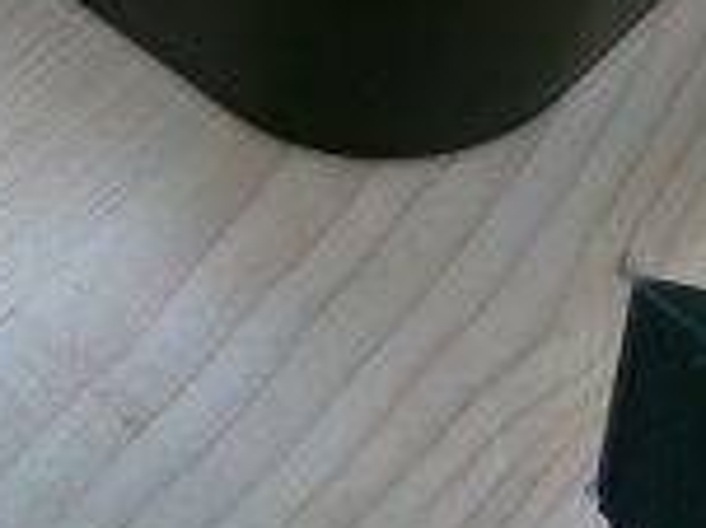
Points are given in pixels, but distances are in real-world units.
A straight line from point (x=516, y=193) to point (x=460, y=137) would be 13 mm long.
Between point (x=516, y=193) and point (x=264, y=422), the nearer to the camera turns out to be point (x=264, y=422).
The Euclidean distance from point (x=133, y=399) to point (x=395, y=310) measures 44 mm.
The depth of point (x=558, y=21) is 165 mm.
From where the picture was taken, point (x=395, y=310) is about 167 mm away.
